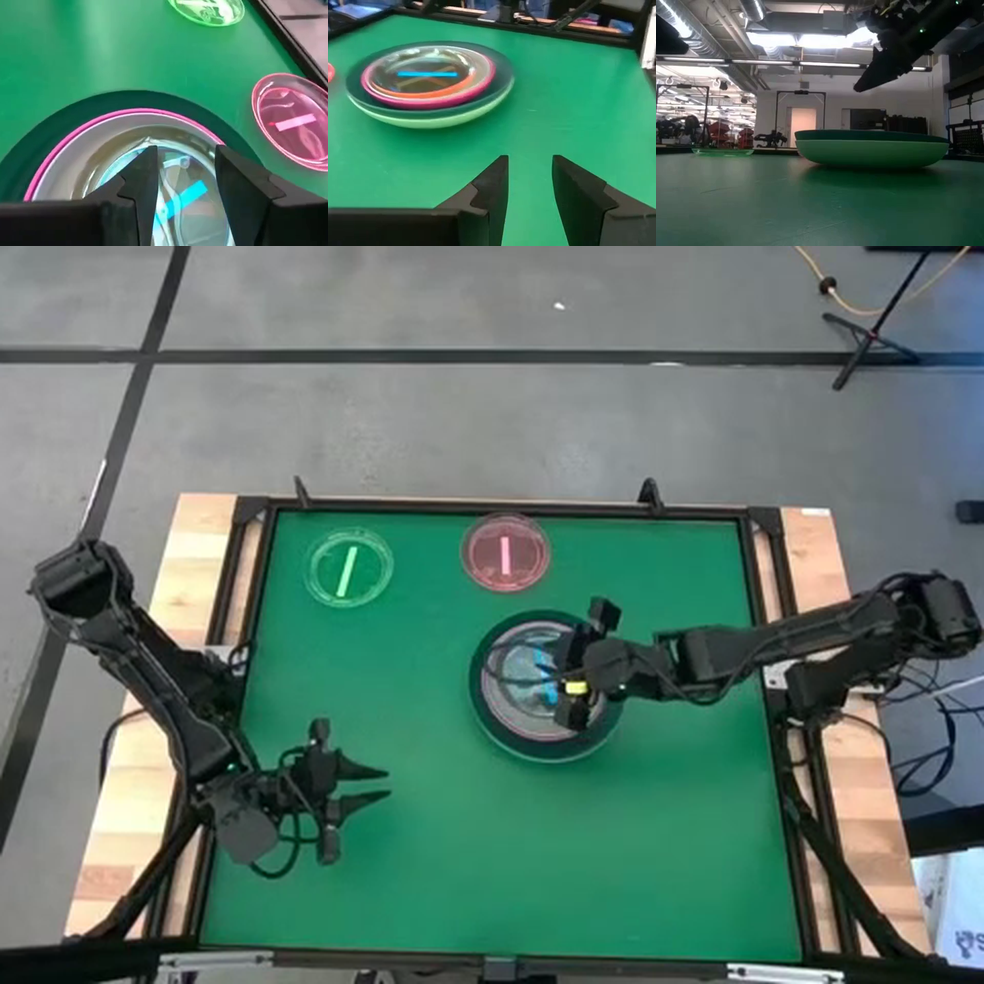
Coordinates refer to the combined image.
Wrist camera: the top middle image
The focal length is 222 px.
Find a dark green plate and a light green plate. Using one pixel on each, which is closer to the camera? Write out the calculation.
Dark green plate: at (501, 68), depth ≈ 36.4 cm
Light green plate: at (436, 124), depth ≈ 27.0 cm
Compare the depths: 27.0 < 36.4
Answer: light green plate
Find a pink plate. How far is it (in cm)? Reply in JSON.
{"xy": [483, 77], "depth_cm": 33.1}
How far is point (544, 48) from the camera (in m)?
0.547
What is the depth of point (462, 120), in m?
0.281
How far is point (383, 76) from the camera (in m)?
0.328
